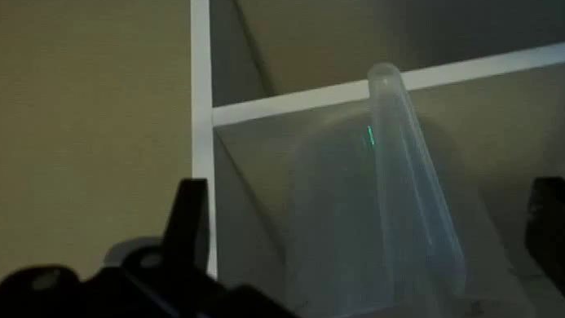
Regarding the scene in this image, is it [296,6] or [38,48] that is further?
[38,48]

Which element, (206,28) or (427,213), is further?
(206,28)

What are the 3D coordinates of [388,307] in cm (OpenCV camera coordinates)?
(4.8, 6.8, 28.2)

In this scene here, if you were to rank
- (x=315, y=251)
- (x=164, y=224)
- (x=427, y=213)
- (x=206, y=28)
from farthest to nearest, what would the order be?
(x=164, y=224)
(x=206, y=28)
(x=315, y=251)
(x=427, y=213)

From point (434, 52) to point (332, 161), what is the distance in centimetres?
27.9

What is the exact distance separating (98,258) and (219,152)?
1.614 feet

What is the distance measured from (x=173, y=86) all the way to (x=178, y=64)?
0.04m

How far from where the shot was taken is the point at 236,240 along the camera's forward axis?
35.2cm

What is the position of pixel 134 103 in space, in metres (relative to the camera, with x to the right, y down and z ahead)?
(-0.228, -0.085, 0.907)

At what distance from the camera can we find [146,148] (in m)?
0.86

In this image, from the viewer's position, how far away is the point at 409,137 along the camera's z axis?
11.85 inches

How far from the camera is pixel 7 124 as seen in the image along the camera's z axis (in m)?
0.93

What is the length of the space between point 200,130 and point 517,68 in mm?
185

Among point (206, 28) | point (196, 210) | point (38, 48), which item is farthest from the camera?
point (38, 48)

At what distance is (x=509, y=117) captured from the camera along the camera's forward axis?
1.213 ft

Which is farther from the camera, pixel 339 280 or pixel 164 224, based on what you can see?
pixel 164 224

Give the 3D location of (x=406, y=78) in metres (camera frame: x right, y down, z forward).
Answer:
(0.072, -0.047, 0.349)

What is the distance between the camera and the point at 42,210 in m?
0.83

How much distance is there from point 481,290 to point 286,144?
14.3cm

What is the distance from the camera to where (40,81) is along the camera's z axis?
96.1 centimetres

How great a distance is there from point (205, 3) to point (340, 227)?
18.9 cm

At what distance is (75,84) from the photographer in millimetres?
947

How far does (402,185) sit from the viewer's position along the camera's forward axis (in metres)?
0.29
